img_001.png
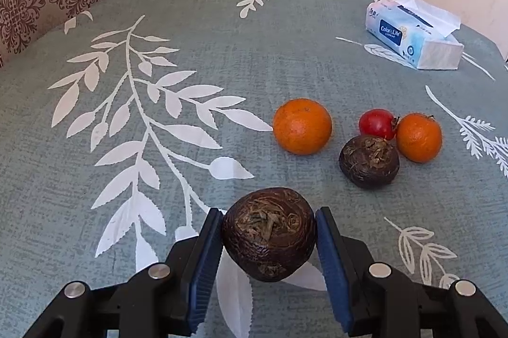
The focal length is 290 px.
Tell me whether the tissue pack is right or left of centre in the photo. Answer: Right
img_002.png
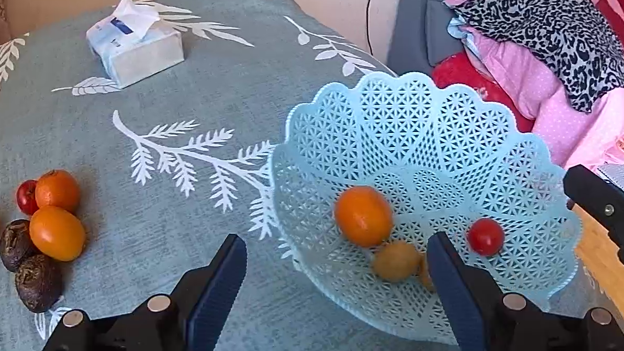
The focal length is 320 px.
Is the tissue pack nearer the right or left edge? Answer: Left
